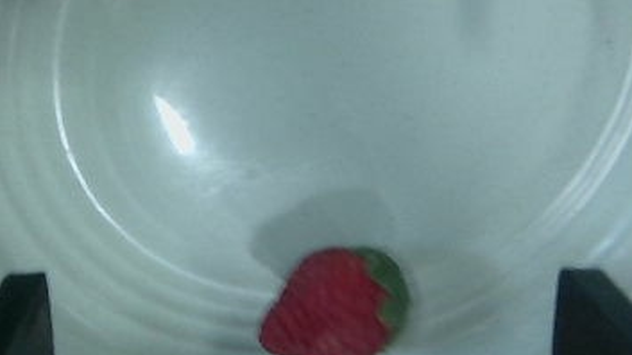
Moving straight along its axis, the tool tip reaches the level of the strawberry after 2 inches.
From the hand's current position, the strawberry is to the right.
